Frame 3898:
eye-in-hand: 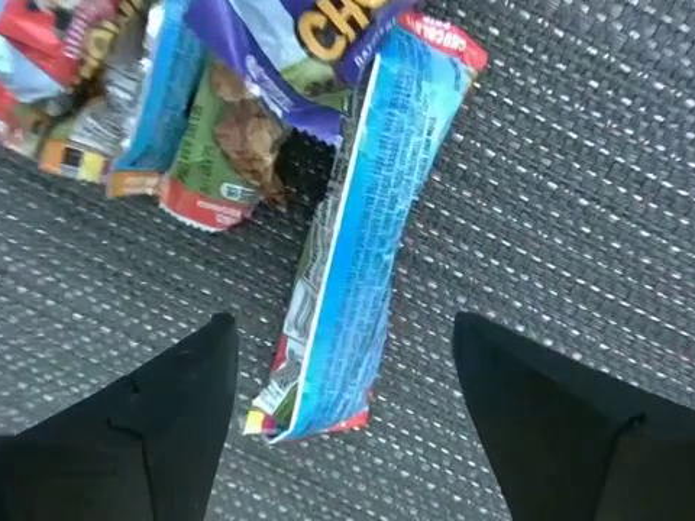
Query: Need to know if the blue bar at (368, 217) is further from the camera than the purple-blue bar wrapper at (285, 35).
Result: Yes.
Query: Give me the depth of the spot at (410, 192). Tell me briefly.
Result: Around 110 mm.
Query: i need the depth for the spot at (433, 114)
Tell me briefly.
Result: The camera is 108 mm from the spot at (433, 114).
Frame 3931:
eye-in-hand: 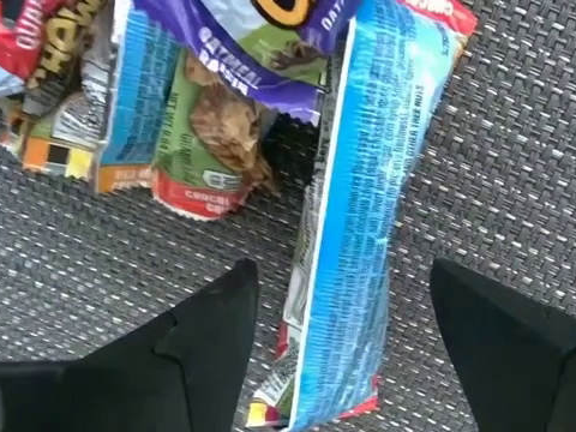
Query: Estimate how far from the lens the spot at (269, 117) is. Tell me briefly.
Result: Maybe 95 mm.
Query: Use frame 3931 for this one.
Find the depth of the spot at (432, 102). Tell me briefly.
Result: Estimated at 79 mm.
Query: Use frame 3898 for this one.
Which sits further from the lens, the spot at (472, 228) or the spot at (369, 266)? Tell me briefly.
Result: The farther one is the spot at (472, 228).
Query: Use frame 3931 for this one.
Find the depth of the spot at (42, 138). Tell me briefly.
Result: Approximately 102 mm.
